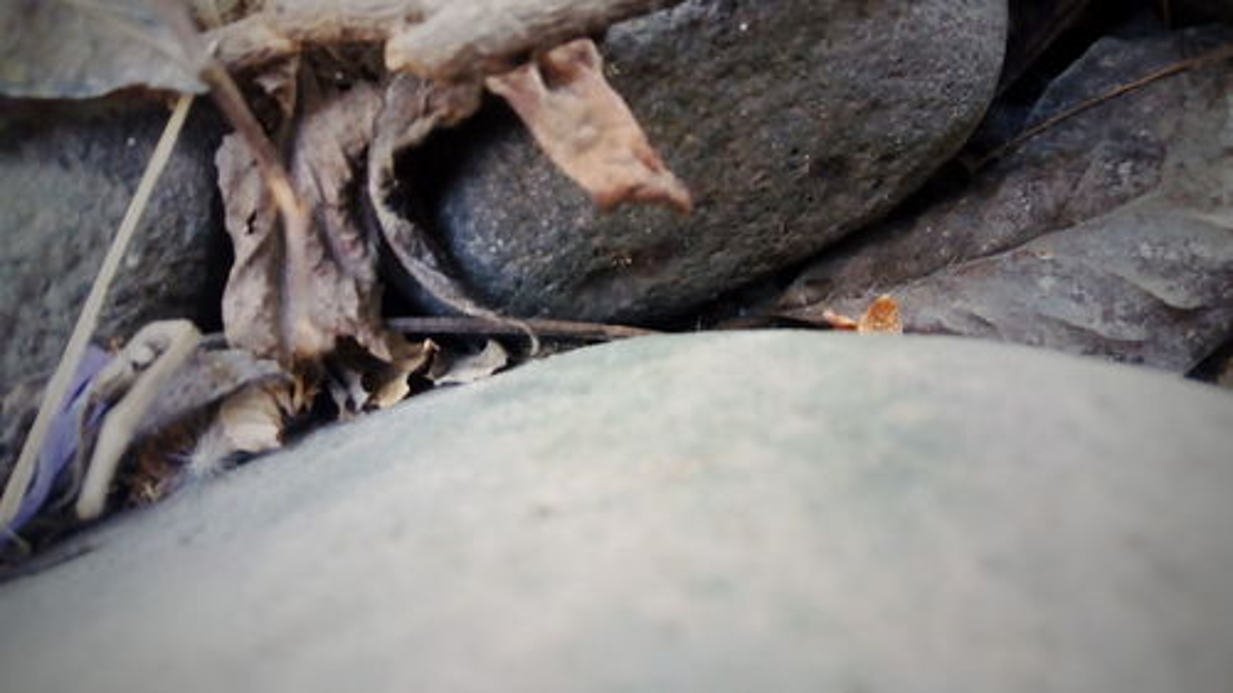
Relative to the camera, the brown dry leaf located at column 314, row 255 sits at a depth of 0.229 m.
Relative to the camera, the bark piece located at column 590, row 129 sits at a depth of 0.194 m.
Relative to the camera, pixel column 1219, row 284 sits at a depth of 0.239 m.
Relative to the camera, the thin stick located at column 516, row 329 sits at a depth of 0.236 m.
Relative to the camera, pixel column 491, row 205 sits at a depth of 0.234 m.
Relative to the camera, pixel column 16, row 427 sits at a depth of 0.215 m.
